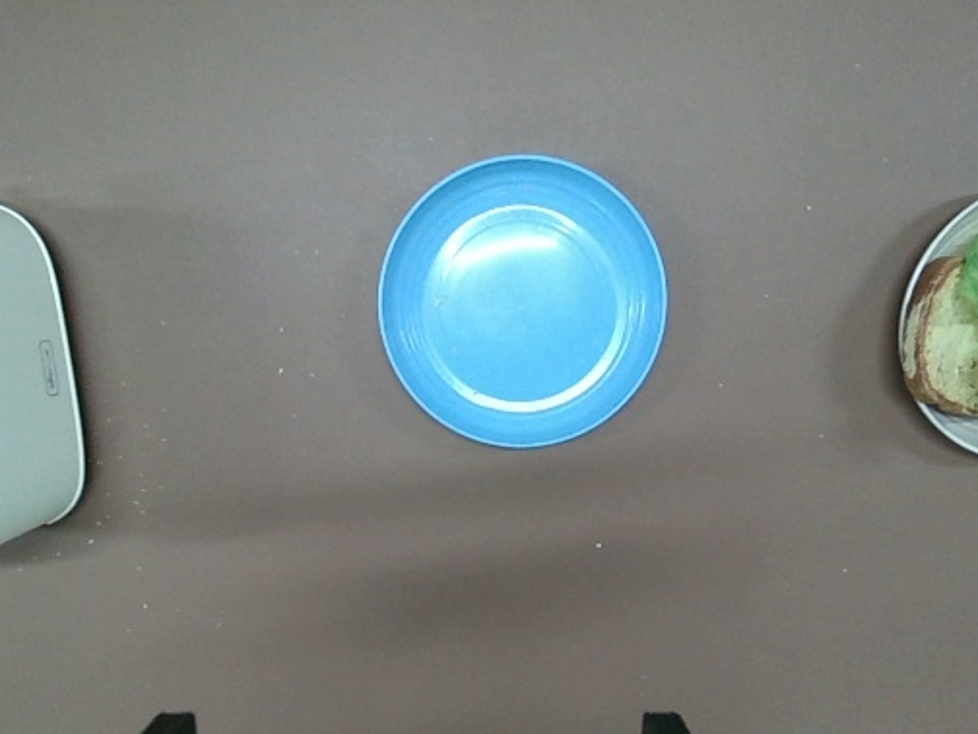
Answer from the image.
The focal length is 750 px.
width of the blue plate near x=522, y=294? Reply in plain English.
Best guess: 7.8 in.
